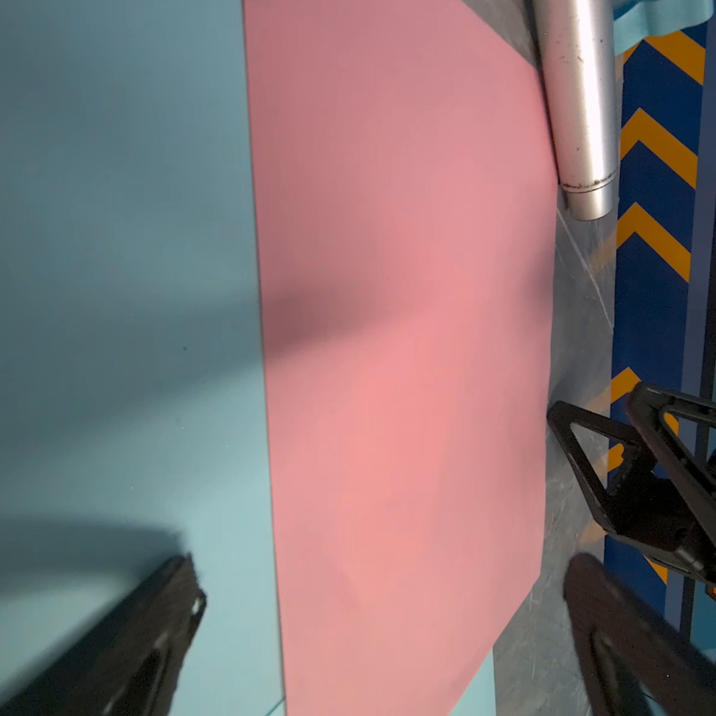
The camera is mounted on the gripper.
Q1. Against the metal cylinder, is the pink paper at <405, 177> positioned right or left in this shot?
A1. left

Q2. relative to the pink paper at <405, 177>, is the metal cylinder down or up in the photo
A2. up

